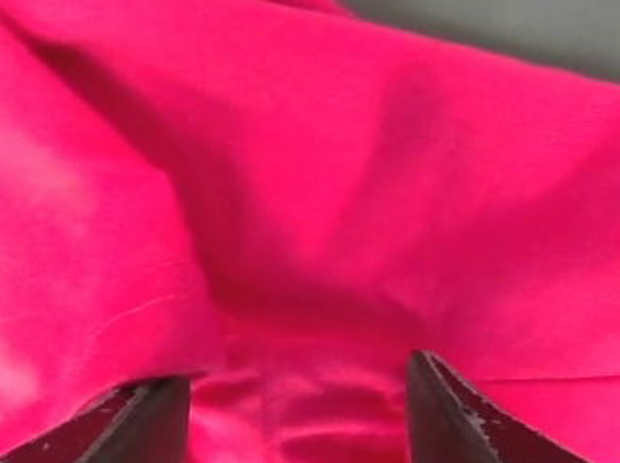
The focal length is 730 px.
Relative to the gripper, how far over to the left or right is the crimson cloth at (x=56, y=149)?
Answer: That's 4.3 cm left.
